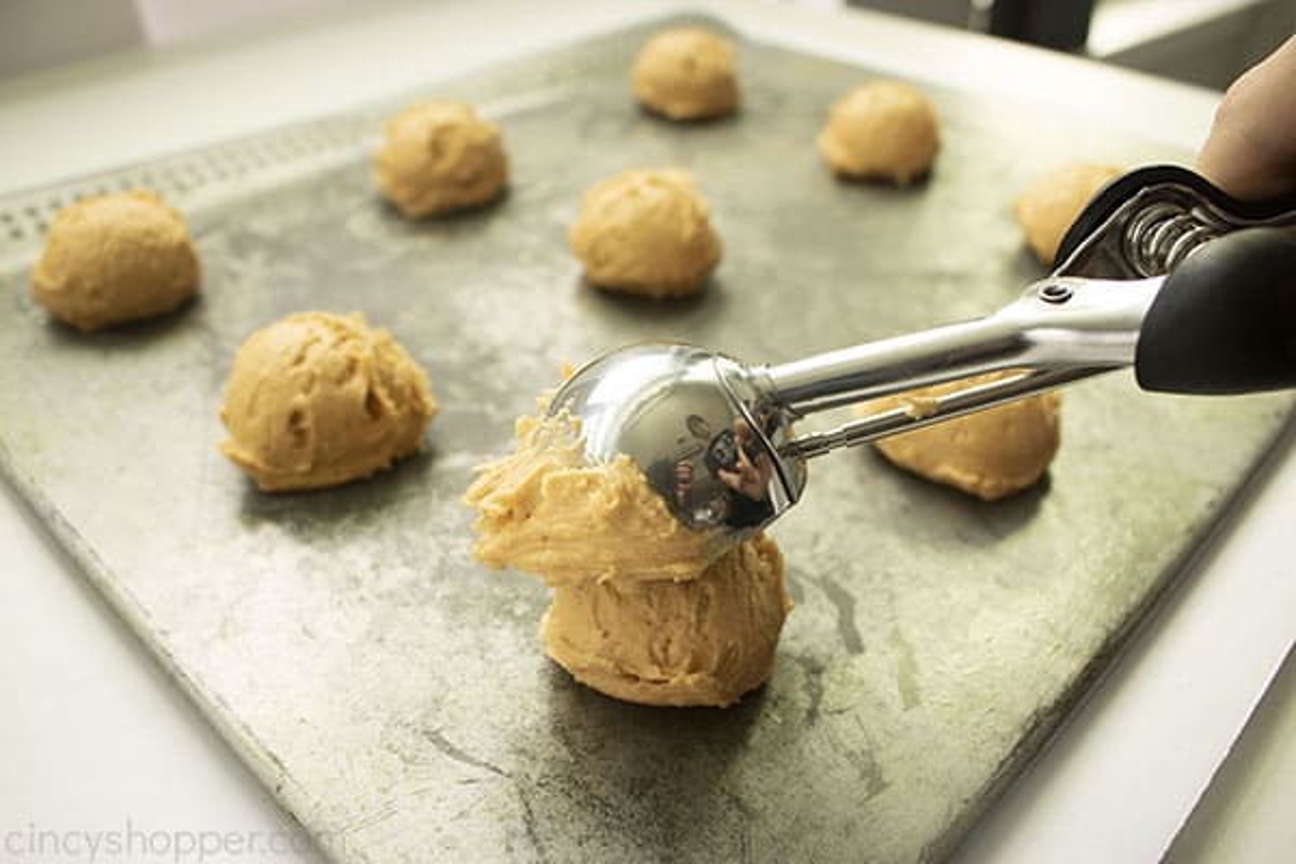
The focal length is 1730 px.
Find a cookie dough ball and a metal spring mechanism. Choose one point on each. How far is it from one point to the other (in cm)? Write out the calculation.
Cookie dough ball: pixel (675, 631), depth: about 30.9 cm
Metal spring mechanism: pixel (1167, 236), depth: about 29.5 cm
Difference in the image plane: about 10.8 cm
Depth difference = 30.9 - 29.5 = 1.4 cm
Straight-line distance = sqrt(difference in the image plane^2 + depth difference^2) = sqrt(10.8^2 + 1.4^2) = 10.9 cm
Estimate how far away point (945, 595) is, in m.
0.340
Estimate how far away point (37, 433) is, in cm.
37.6
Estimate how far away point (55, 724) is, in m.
0.309
